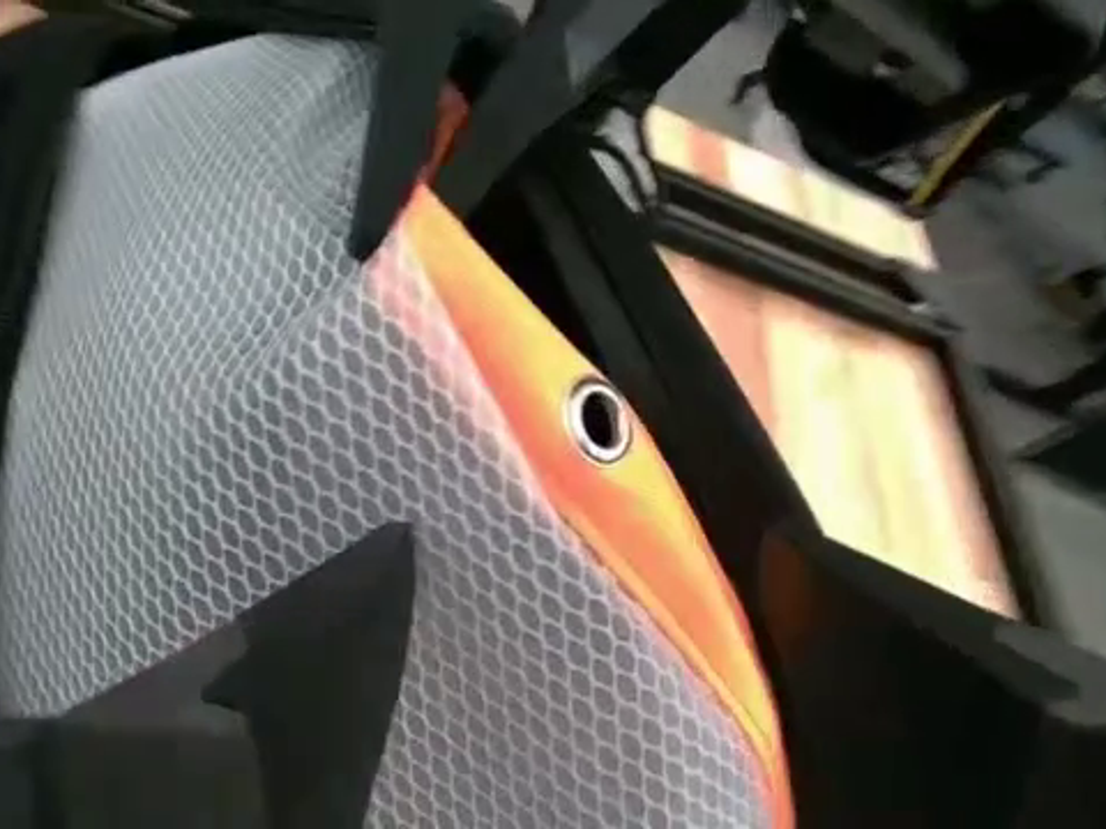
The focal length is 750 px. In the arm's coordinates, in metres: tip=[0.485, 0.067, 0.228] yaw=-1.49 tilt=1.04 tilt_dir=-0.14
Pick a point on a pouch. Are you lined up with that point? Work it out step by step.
Pouch: pixel (461, 530)
Going straight down, the gripper lands at: (581, 546)
Offset right in the picture ≈ -0.018 m
Offset up in the picture ≈ 0.000 m
Picture right, in the arm's axes = (cos(yaw), sin(yaw)) = (cos(-1.49), sin(-1.49)) = (0.081, -0.997)
Picture up, in the arm's axes = (-sin(yaw), cos(yaw)) = (0.997, 0.081)
Move = offset right * picture right + offset up * picture up = -0.018 * (0.081, -0.997) + 0.000 * (0.997, 0.081) = (-0.001, 0.018) m
Target = tip + move = (0.485, 0.067) + (-0.001, 0.018) = (0.484, 0.085) m
Distance to move = sqrt((-0.001)^2 + 0.018^2) = 0.018 m
Lined up (within 0.02 m)? 0.018 < 0.02, so yes
